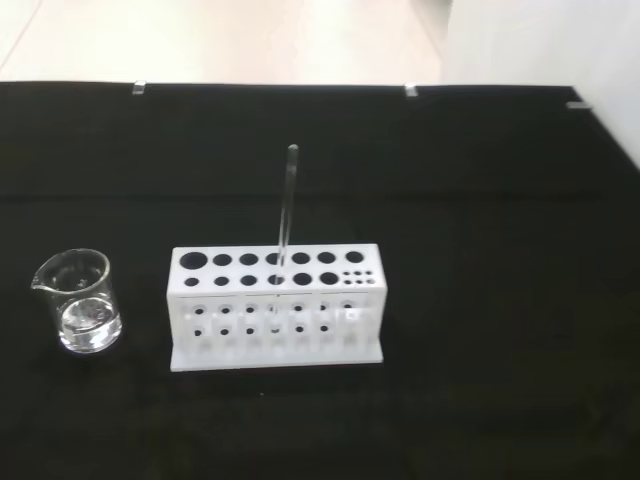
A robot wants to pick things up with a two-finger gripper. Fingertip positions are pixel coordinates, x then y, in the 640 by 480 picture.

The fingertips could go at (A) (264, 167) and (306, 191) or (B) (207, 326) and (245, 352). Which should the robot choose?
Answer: A

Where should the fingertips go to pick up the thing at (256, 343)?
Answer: [[255, 174], [319, 181]]

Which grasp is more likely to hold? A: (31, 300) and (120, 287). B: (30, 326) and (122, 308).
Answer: A

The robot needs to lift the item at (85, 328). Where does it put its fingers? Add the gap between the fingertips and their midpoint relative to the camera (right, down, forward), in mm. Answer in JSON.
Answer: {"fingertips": [[29, 304], [120, 279]], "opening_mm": 90, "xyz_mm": [-258, 53, 644]}

